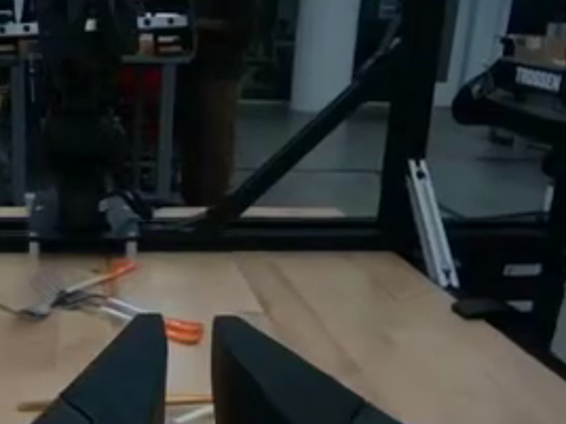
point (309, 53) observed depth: 534.0 cm
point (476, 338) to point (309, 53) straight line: 488.9 cm
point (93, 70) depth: 56.5 cm
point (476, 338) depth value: 62.6 cm
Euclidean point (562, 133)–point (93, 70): 56.7 cm
